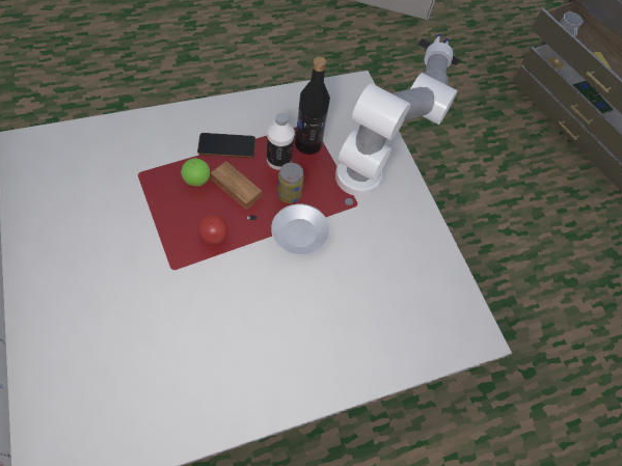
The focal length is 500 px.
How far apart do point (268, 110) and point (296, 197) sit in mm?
328

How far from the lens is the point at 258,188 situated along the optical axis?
50.49 inches

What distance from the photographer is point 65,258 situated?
3.854ft

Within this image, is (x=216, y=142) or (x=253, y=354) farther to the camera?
(x=216, y=142)

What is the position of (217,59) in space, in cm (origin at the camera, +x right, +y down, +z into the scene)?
(-47.7, -88.7, 253.0)

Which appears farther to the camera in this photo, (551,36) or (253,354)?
(551,36)

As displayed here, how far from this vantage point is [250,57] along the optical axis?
2.56 meters

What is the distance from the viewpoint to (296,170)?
1.23 m

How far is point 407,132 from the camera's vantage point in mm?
2417

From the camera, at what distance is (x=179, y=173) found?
131.8 cm

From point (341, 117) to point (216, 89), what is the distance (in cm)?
117.1

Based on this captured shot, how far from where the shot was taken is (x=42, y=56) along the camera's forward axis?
2.43 m

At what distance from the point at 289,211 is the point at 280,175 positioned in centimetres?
10.1

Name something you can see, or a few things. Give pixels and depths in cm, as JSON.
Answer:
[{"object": "bottle", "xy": [279, 142], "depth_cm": 125.3}, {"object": "block", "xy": [236, 185], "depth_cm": 128.1}, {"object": "plate", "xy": [300, 229], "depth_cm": 126.6}]

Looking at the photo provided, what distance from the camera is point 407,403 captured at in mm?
1799

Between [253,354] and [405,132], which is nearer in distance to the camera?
[253,354]

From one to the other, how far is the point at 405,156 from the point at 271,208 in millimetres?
424

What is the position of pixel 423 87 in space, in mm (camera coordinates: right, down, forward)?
(283, -367, 1244)
